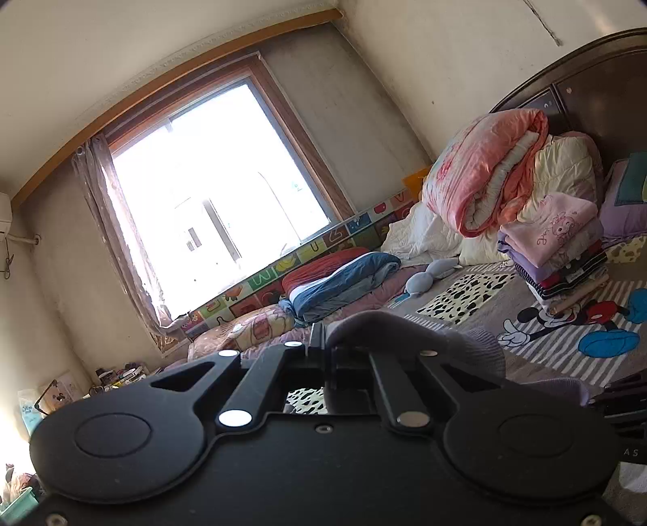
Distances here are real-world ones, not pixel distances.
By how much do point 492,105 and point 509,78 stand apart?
207 millimetres

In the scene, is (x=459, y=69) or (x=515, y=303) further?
(x=459, y=69)

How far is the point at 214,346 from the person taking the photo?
139.8 cm

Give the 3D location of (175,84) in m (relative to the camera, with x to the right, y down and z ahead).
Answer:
(-1.069, -1.253, 1.684)

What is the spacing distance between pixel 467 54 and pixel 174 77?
1.813 meters

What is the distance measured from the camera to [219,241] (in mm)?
1822

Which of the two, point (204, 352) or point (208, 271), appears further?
point (208, 271)

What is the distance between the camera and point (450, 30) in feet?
3.671

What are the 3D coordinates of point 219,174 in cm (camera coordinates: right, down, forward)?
(-69.7, -56.3, 185.1)

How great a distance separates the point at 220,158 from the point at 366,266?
1.219 meters

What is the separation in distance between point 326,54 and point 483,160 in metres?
1.634

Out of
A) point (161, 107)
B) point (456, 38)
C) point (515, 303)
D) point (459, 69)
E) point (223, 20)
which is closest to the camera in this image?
point (515, 303)

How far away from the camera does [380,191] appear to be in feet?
6.353

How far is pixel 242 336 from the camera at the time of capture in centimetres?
140.1

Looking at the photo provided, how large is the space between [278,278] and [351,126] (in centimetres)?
112.8

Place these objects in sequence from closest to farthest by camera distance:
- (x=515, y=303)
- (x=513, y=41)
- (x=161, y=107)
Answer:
(x=515, y=303) < (x=513, y=41) < (x=161, y=107)

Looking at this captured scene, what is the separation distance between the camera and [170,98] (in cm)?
172.2

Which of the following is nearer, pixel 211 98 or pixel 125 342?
pixel 125 342

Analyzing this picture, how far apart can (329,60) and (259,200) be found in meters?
1.194

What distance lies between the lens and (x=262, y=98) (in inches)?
73.59

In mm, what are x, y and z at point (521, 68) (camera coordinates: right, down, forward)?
(878, -861, 931)

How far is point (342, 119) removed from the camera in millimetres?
1905

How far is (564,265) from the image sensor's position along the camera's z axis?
47.6cm
